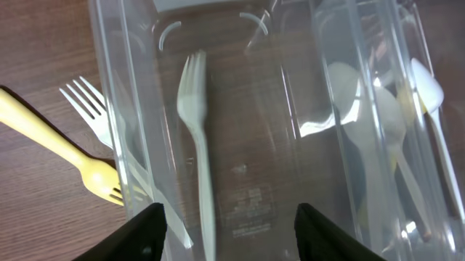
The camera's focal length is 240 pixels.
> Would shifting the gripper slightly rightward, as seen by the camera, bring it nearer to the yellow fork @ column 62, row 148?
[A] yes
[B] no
B
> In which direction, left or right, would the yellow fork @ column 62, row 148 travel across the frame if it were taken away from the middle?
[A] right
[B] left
B
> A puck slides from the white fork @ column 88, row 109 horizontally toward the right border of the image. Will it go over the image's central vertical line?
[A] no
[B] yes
B
